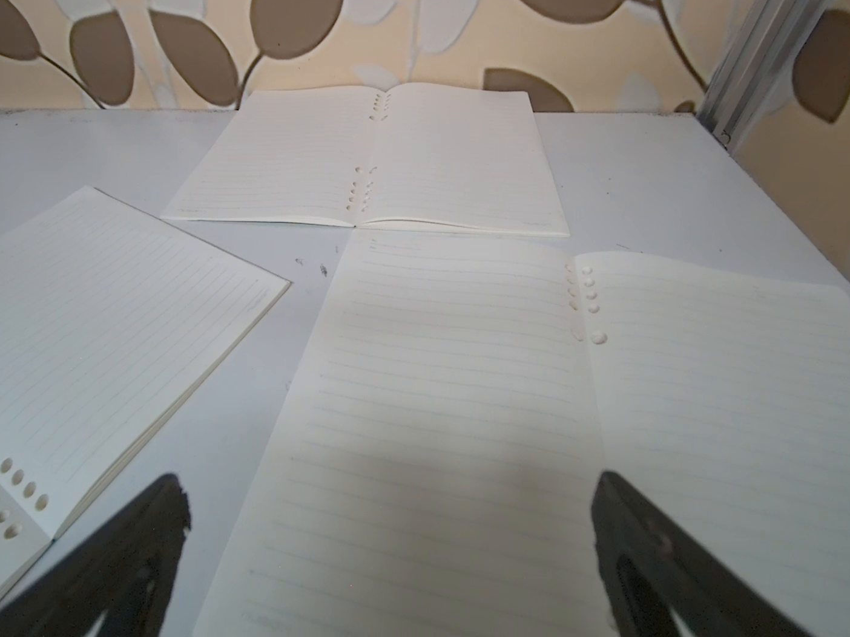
the depth move for the notebook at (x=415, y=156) to reach the lined page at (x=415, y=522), relative to the camera, is closer
the on-screen vertical direction for getting the notebook to the lined page is down
The gripper lines up with the lined page by moving to the right.
Looking at the gripper, you'd find the notebook off to the right in this shot.
